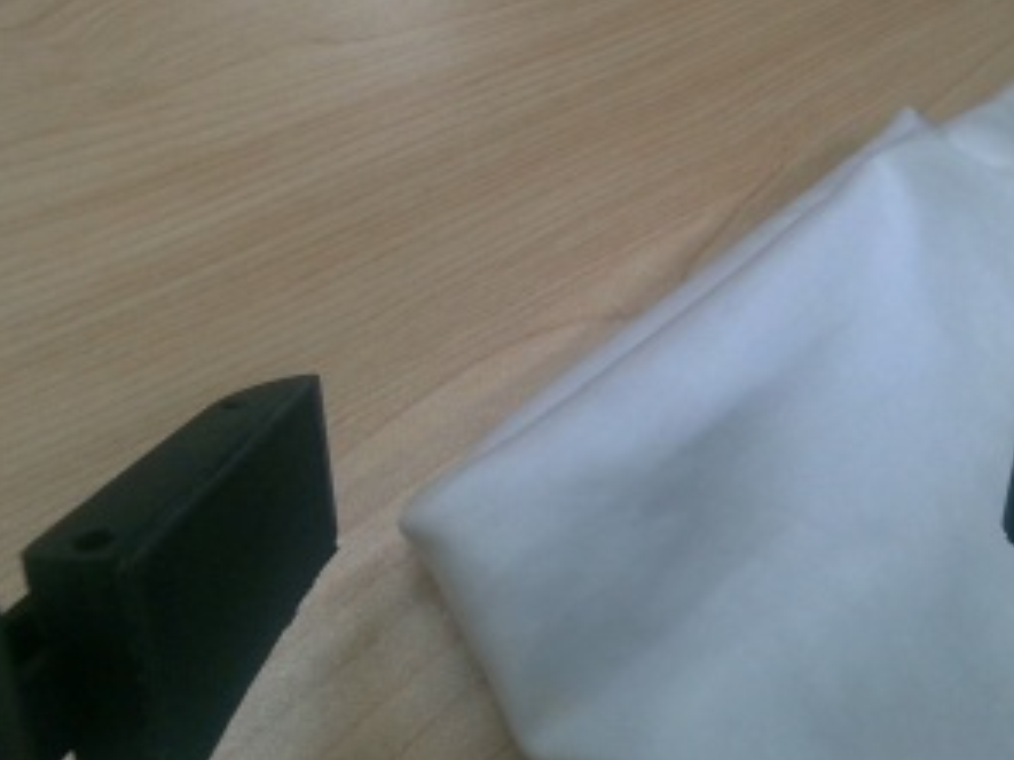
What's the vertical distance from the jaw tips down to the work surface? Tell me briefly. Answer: I'd estimate 3.6 centimetres.
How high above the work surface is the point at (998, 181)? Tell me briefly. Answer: It's 0.0 centimetres up.
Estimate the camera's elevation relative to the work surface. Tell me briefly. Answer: The camera is at 13.7 centimetres.
